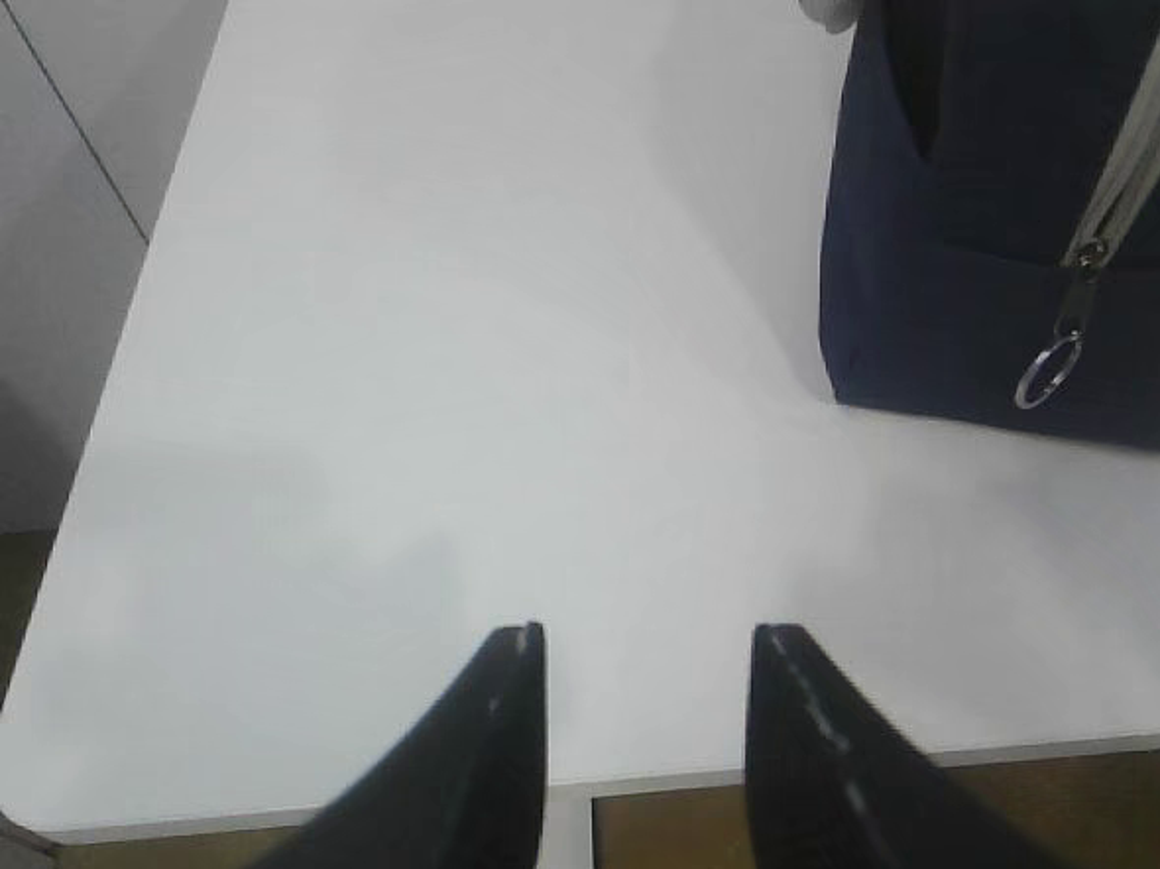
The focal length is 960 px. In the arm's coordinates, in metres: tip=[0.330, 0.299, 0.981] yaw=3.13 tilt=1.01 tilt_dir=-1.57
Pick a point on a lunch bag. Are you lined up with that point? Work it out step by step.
Lunch bag: pixel (1043, 219)
Spot straight below the gripper: below the image
Offset right in the image ≈ 0.130 m
Offset up in the image ≈ 0.204 m
Image right, in the arm's axes = (cos(yaw), sin(yaw)) = (cos(3.13), sin(3.13)) = (-1.000, 0.012)
Image up, in the arm's axes = (-sin(yaw), cos(yaw)) = (-0.012, -1.000)
Move = offset right · image right + offset up · image up = 0.130 · (-1.000, 0.012) + 0.204 · (-0.012, -1.000) = (-0.132, -0.202) m
Target = tip + move = (0.330, 0.299) + (-0.132, -0.202) = (0.198, 0.097) m
Length of the move = √((-0.132)² + (-0.202)²) = 0.241 m
Lined up (within 0.02 m)? 0.241 ≥ 0.02, so no
